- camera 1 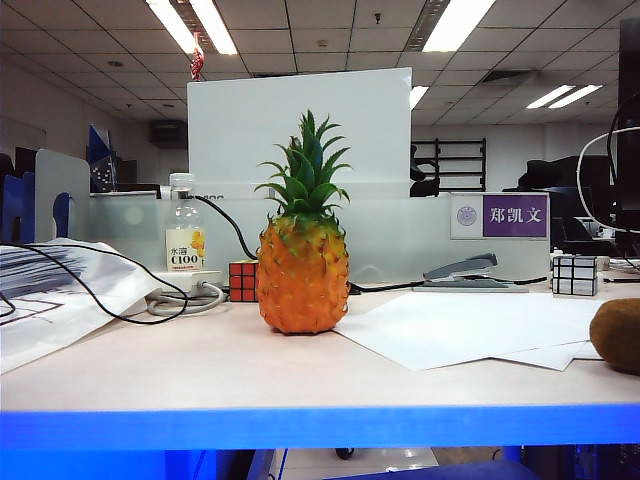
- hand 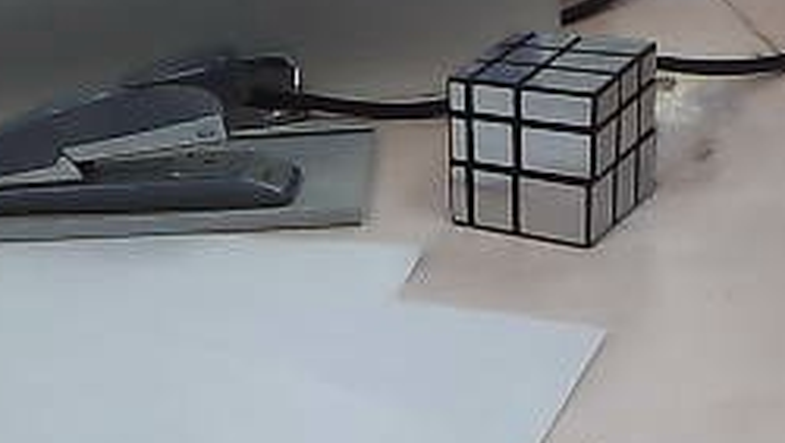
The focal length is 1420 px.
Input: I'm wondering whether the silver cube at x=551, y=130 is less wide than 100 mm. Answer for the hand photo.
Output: Yes.
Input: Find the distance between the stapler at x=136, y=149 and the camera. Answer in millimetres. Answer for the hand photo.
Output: The distance between the camera and the stapler at x=136, y=149 comes out to 563 mm.
